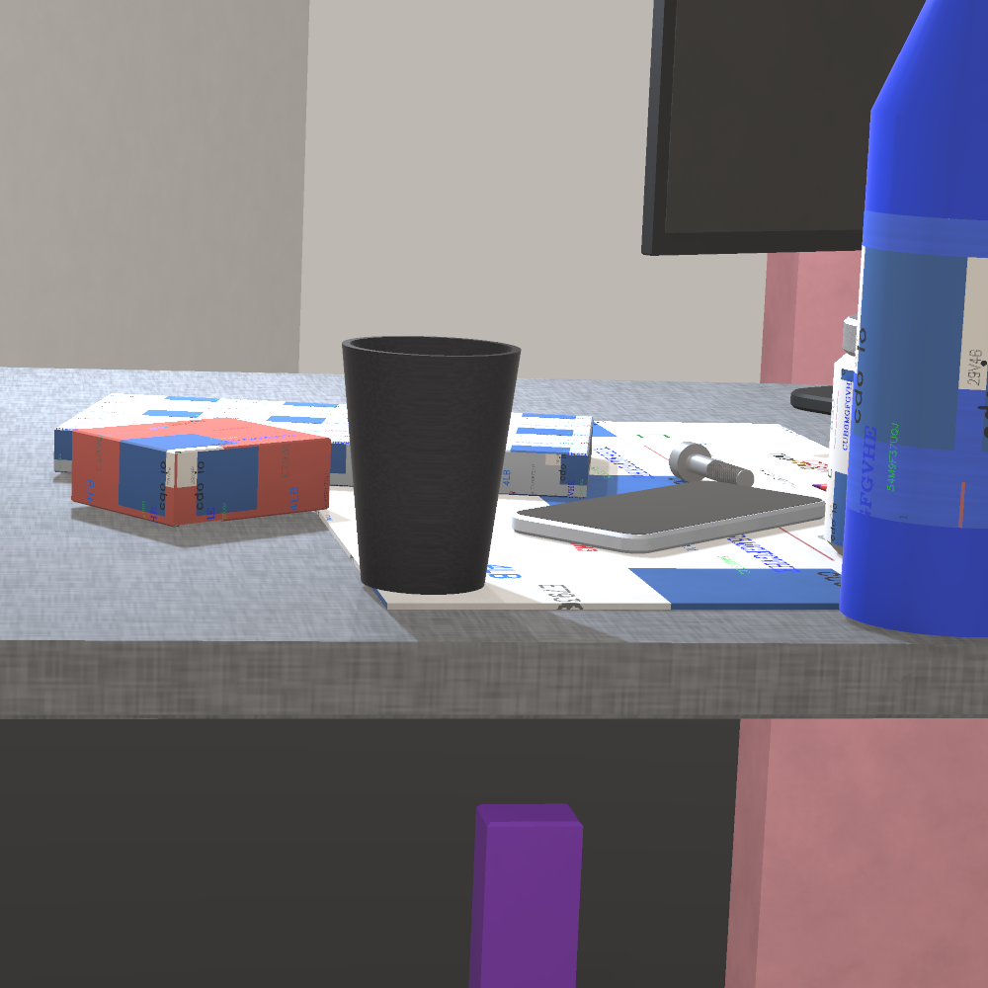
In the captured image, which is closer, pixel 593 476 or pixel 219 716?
pixel 219 716

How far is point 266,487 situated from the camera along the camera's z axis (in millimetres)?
1137

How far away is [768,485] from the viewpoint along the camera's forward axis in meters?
1.282

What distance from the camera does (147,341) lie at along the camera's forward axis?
5516 mm

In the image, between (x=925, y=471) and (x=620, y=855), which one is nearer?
(x=925, y=471)

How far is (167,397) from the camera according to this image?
4.431 ft

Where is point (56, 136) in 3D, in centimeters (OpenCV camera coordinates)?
(-84.2, -68.8, 508.6)

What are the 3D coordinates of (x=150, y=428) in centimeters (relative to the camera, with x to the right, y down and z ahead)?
(-15.1, -2.9, 116.4)

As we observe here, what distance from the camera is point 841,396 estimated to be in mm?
1089

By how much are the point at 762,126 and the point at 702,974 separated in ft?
5.368

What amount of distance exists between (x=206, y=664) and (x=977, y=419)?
28.6 cm

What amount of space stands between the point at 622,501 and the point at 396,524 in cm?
20.6

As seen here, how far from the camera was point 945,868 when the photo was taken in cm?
255.7

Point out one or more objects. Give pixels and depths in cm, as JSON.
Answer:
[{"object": "cup", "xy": [427, 456], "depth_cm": 97.5}, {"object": "phone", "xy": [668, 516], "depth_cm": 113.4}]

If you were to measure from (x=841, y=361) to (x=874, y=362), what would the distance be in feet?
0.453

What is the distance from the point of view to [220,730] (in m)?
3.843

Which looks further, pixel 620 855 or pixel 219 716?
pixel 620 855

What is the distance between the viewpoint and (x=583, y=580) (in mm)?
1029
